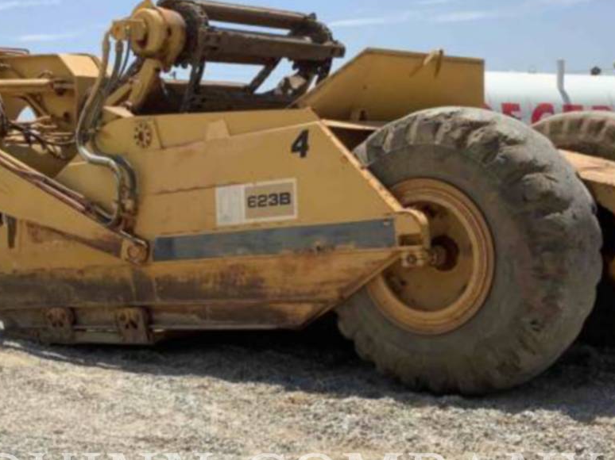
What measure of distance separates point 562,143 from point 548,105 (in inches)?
624

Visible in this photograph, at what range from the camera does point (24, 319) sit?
7.80m

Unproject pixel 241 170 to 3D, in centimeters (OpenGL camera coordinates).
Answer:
(-39, 35, -641)

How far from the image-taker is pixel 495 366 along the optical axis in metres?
5.36

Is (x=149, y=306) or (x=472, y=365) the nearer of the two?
(x=472, y=365)

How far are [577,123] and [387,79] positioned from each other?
1250mm

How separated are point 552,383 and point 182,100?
3471 mm

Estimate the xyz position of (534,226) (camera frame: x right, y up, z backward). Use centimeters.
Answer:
(110, 2, -526)

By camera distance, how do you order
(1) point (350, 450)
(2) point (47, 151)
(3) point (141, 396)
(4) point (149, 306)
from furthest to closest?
(2) point (47, 151) → (4) point (149, 306) → (3) point (141, 396) → (1) point (350, 450)

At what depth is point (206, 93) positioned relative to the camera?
783 centimetres

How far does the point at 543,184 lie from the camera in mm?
5294

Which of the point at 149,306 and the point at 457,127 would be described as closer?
the point at 457,127

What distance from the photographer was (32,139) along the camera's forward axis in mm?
8565

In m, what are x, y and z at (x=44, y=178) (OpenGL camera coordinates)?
(-1.86, 0.37, -7.55)

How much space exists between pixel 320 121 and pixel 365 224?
709 mm

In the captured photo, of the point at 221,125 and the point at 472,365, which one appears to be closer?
the point at 472,365

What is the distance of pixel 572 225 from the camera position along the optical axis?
5.24 m

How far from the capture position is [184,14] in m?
7.15

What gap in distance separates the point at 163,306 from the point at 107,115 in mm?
1410

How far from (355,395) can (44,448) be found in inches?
66.4

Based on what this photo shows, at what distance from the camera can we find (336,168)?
19.6 ft

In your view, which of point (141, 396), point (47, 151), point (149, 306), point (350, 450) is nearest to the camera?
point (350, 450)

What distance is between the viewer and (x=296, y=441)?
4.95 metres
